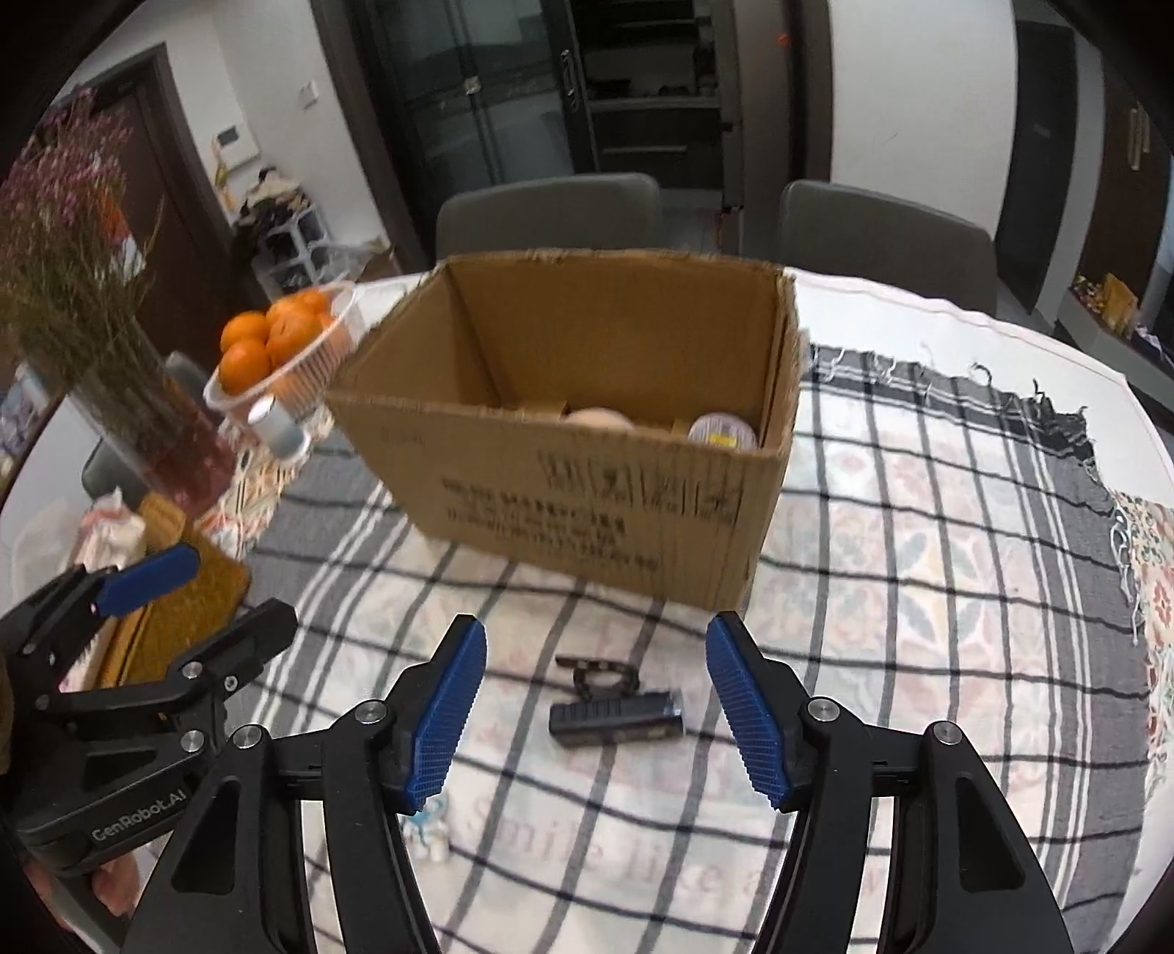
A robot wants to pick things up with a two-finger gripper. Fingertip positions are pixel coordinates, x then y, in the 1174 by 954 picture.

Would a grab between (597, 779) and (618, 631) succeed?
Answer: No

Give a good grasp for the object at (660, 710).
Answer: [[556, 680], [694, 738]]

